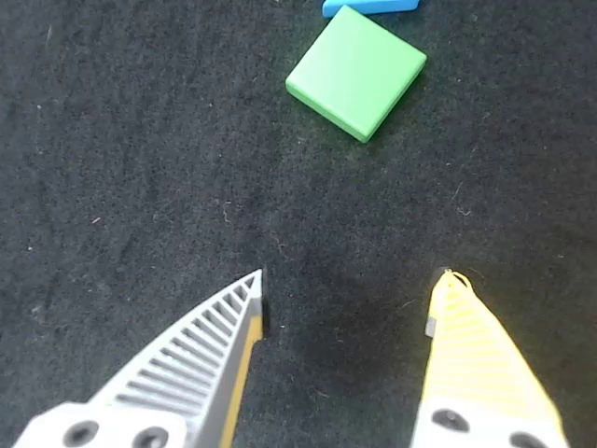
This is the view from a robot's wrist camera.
<question>how wide would u say the green square is
Use centimeters.</question>
<answer>3.5 centimetres.</answer>
<question>How far is the green square from me, looking through this camera? Use centimeters.</question>
<answer>14.7 centimetres.</answer>
